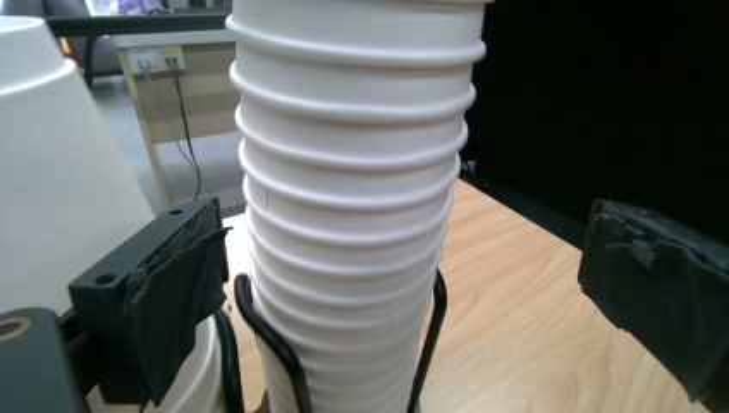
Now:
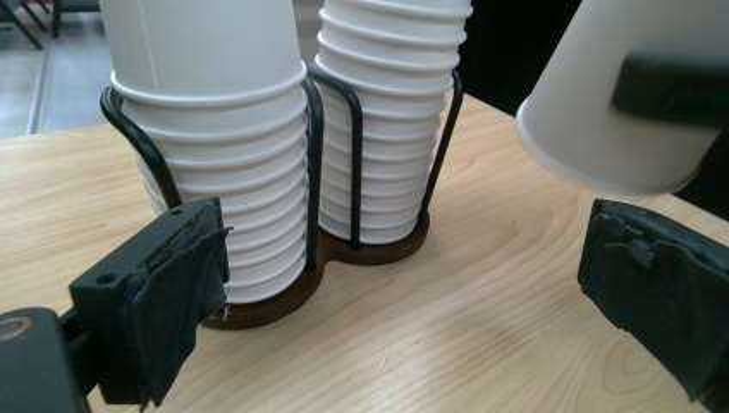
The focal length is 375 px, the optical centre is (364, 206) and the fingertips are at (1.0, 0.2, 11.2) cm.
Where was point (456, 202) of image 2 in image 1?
[457, 371]
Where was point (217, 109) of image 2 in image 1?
out of view
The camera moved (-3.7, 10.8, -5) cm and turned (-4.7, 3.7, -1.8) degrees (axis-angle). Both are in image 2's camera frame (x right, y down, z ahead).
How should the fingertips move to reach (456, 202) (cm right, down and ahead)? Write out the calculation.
In image 1: (457, 371)
Lens distortion: small
Without the rotation = (457, 371) rotated by (4.7, -3.7, 1.8) degrees = (425, 336)
Shift in y = 336 - 202 = 134 px
Pixels from centre = 336 - 206 = 130 px
Depth = (focal length * move down - pixels from centre * move ahead) / shift = (375 * 10.8 - 130 * (-5)) / 134 = (4050 - (-650)) / 134 = 4700 / 134 = 35.1 cm
Right of the camera = (x - centre x) * depth / focal length = (456 - 364) * 35.1 / 375 = 8.6 cm
Down from the camera = (y - centre y) * depth / focal length = (202 - 206) * 35.1 / 375 = -0.4 cm
Offset = (right, down, depth) - fingertips = (8.6, -0.4, 35.1) - (1.0, 0.2, 11.2) = (7.6, -0.6, 23.9) cm
Between the fingers? no
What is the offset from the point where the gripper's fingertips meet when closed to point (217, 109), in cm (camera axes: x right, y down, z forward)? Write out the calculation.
In image 1: out of view, so can't triangulate
Depth by eye: about 15.1 cm
Right of the camera = (x - centre x) * depth / focal length = (217 - 364) * 15.1 / 375 = -5.9 cm
Down from the camera = (y - centre y) * depth / focal length = (109 - 206) * 15.1 / 375 = -3.9 cm
Offset = (right, down, depth) - fingertips = (-5.9, -3.9, 15.1) - (1.0, 0.2, 11.2) = (-6.9, -4.1, 3.9) cm
Between the fingers? no
